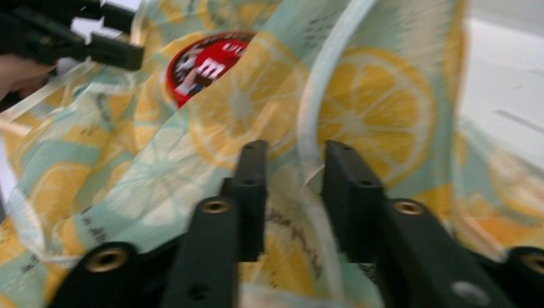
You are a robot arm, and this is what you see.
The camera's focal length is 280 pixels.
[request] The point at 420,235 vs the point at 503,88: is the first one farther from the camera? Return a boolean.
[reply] False
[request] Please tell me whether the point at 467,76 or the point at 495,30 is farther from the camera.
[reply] The point at 495,30
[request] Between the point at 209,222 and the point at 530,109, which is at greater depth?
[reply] The point at 530,109
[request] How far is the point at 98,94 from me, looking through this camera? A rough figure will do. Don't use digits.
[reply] Twenty-three centimetres
